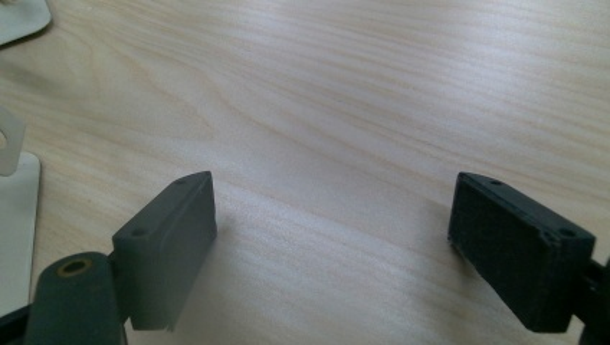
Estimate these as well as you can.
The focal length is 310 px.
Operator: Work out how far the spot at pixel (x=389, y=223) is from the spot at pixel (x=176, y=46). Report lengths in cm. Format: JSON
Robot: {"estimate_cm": 12.8}
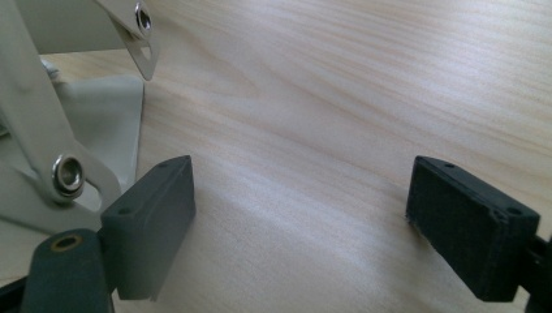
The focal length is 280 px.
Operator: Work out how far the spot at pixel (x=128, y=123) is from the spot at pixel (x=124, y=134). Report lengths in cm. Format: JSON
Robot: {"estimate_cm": 0.6}
